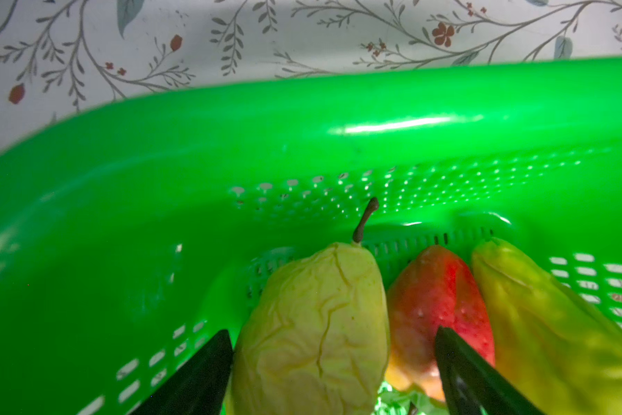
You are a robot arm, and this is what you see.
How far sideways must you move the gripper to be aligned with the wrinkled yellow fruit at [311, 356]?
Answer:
0.6 cm to the left.
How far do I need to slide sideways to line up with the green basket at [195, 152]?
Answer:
3.0 cm to the left.
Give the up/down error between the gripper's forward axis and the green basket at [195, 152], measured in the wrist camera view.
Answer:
7.5 cm up.
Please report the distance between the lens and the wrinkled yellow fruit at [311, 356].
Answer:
~7.4 cm.
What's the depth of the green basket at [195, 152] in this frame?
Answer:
~5.2 cm.
